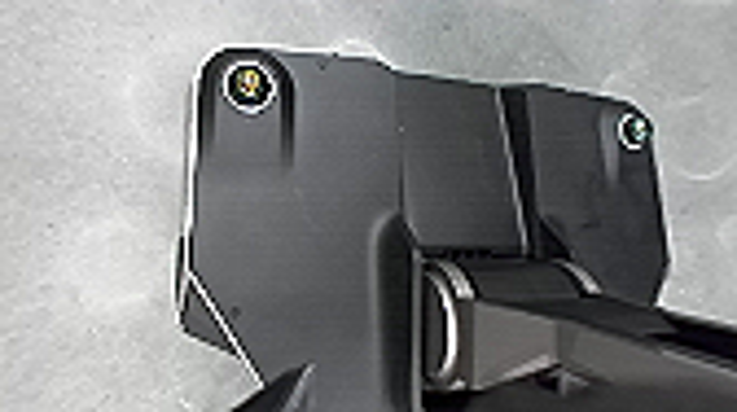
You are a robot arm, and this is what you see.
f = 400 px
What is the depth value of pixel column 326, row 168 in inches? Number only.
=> 17.4
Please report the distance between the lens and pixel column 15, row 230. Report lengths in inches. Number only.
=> 24.0
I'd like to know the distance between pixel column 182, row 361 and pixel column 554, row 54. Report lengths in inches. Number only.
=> 39.8
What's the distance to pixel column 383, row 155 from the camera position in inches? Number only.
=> 18.2
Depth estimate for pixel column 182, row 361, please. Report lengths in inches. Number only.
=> 26.6
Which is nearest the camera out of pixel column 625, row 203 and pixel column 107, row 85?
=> pixel column 625, row 203
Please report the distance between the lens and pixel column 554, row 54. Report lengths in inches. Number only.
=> 36.8
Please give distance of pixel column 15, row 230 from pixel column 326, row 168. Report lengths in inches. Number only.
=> 20.9
